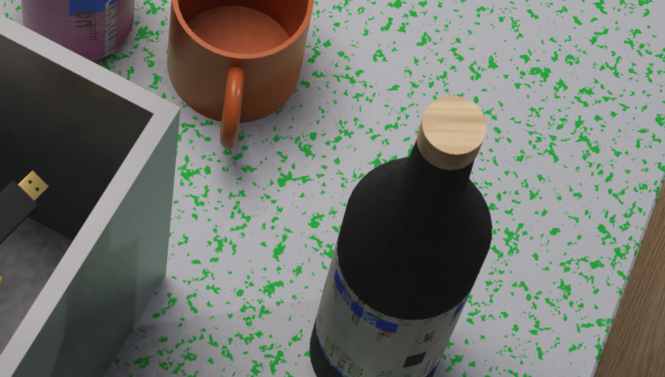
* **range to point x=283, y=89:** 1.3 m.
* **camera proximity the bottle at x=406, y=254 vs the mug at x=231, y=74:** The bottle.
* **nearer item, point x=215, y=4 vs the plug at x=19, y=203:** The plug at x=19, y=203.
* **point x=257, y=164 compared to point x=16, y=199, nearer:** Point x=16, y=199.
* **Euclidean the bottle at x=406, y=254–point x=215, y=4:** 0.3 m.
